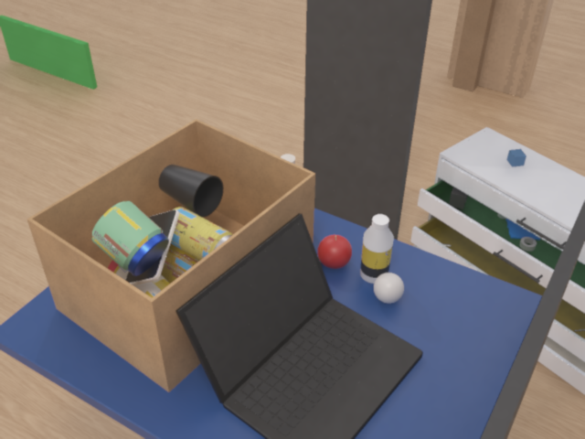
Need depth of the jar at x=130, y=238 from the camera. Roughly 1.04 m.
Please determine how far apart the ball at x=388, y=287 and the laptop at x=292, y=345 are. Around 0.21 m, point to point.
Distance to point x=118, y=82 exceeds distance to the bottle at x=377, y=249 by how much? Something like 2.34 m.
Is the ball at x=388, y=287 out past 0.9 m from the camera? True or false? True.
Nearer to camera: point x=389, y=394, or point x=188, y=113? Point x=389, y=394.
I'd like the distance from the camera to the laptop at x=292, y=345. The camera is 1.16 m from the laptop at x=292, y=345.
